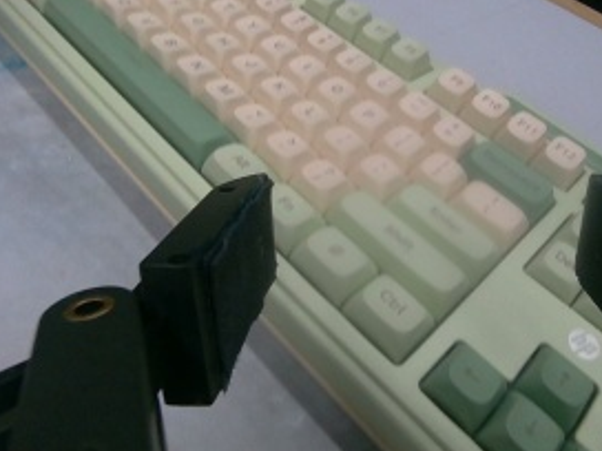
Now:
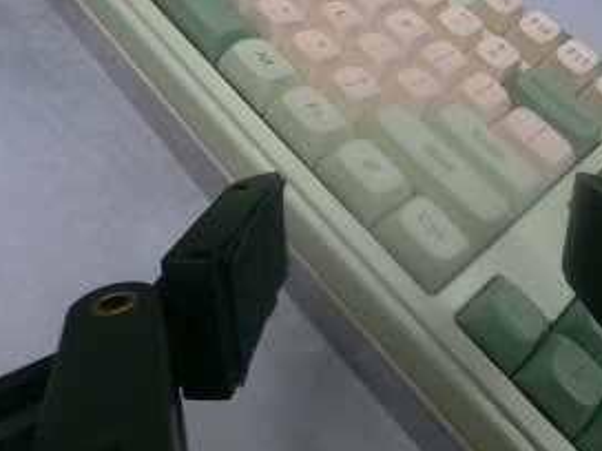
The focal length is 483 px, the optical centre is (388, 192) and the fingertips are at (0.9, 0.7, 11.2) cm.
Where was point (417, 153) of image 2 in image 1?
[379, 235]
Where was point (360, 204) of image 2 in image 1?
[328, 287]
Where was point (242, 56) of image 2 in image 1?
[221, 162]
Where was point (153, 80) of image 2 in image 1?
[147, 186]
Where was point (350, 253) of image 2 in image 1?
[323, 332]
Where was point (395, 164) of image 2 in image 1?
[359, 247]
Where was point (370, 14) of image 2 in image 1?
[335, 109]
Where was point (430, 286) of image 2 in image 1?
[395, 356]
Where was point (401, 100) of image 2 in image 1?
[365, 186]
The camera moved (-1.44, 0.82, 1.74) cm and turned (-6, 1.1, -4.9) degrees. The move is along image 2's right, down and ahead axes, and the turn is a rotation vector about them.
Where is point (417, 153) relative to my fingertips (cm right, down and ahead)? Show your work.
Same point in image 1: (379, 235)
Lens distortion: small
Corrected for the turn = (379, 235) rotated by (6, -1.1, 4.9) degrees = (368, 183)
Shift in x = 368 - 417 = -49 px
Pixels from centre = 368 - 388 = -20 px
Depth = (focal length * move right - pixels from centre * move ahead) / shift = (483 * (-1.44) - (-20) * 1.74) / (-49) = (-695.52 - (-34.8)) / (-49) = -660.72 / (-49) = 13.5 cm
Right of the camera = (x - centre x) * depth / focal length = (417 - 388) * 13.5 / 483 = 0.8 cm
Down from the camera = (y - centre y) * depth / focal length = (153 - 192) * 13.5 / 483 = -1.1 cm
From the fingertips = (right, down, depth) - fingertips = (0.8, -1.1, 13.5) - (0.9, 0.7, 11.2) = (-0.1, -1.8, 2.3) cm
Between the fingers? no
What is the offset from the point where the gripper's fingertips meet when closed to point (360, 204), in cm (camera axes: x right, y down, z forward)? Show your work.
Same point in image 1: (328, 287)
Lens distortion: small
Corrected for the turn = (328, 287) rotated by (6, -1.1, 4.9) degrees = (314, 230)
Shift in x = 314 - 360 = -46 px
Pixels from centre = 314 - 388 = -74 px
Depth = (focal length * move right - pixels from centre * move ahead) / shift = (483 * (-1.44) - (-74) * 1.74) / (-46) = (-695.52 - (-128.76)) / (-46) = -566.76 / (-46) = 12.3 cm
Right of the camera = (x - centre x) * depth / focal length = (360 - 388) * 12.3 / 483 = -0.7 cm
Down from the camera = (y - centre y) * depth / focal length = (204 - 192) * 12.3 / 483 = 0.3 cm
From the fingertips = (right, down, depth) - fingertips = (-0.7, 0.3, 12.3) - (0.9, 0.7, 11.2) = (-1.6, -0.4, 1.1) cm
Between the fingers? maybe
